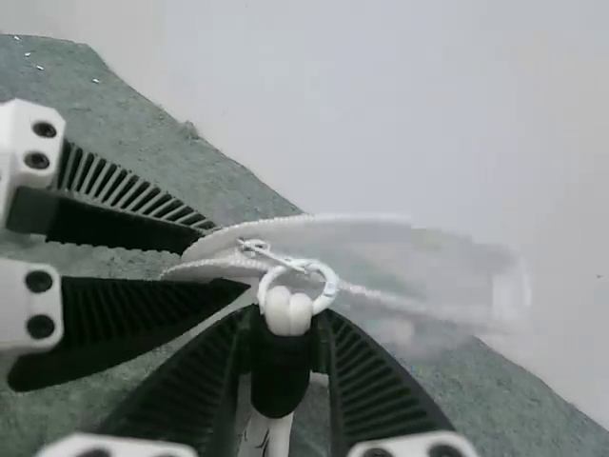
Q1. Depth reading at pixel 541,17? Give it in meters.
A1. 0.365 meters

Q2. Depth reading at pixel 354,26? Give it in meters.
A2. 0.437 meters

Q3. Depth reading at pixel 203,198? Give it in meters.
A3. 0.450 meters

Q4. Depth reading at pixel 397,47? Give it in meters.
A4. 0.426 meters

